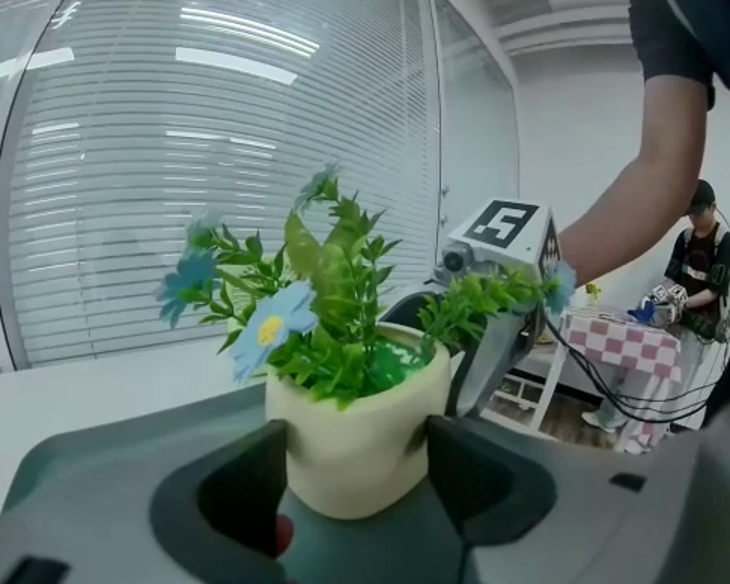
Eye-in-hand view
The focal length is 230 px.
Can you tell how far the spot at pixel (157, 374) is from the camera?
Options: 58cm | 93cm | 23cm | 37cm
23cm
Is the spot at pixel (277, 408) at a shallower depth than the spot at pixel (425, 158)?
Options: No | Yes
Yes
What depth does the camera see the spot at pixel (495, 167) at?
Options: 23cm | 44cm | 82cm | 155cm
82cm
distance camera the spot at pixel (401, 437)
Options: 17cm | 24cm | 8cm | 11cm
8cm
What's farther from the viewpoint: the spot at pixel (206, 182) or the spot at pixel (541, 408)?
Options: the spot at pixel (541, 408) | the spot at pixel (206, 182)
the spot at pixel (541, 408)
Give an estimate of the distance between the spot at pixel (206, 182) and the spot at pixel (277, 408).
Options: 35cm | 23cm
35cm
